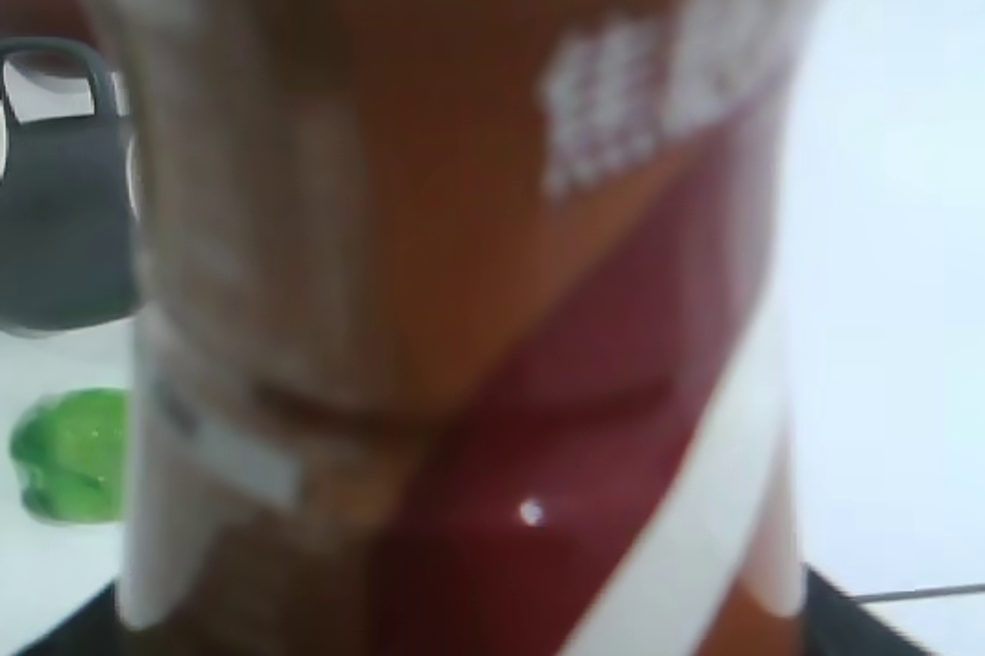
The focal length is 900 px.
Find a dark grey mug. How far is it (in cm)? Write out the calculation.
Location: (47, 230)
Edges: (23, 39), (41, 332)
Size in pixels = √((41 − 23)² + (332 − 39)²) = 294 px
Physical size ≈ 12.1 cm
Depth = focal length × physical size ÷ size in pixels = 900 × 12.1 ÷ 294 = 37.0 cm
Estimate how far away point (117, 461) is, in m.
0.39
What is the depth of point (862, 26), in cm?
50.1
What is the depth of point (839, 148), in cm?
51.0
